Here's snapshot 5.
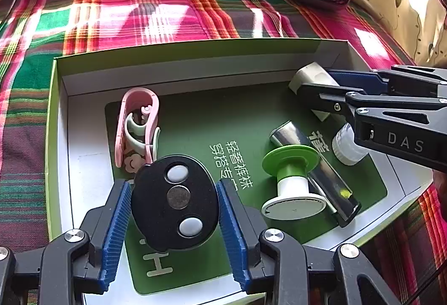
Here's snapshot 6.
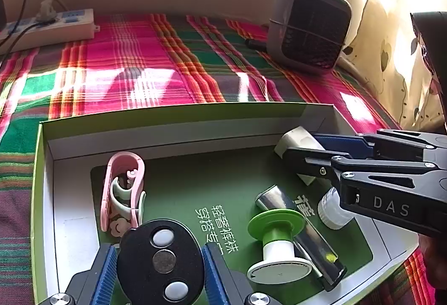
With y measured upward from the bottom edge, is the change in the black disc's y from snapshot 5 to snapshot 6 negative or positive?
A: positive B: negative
B
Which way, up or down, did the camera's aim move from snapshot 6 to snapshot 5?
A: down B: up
A
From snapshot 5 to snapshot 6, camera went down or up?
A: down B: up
B
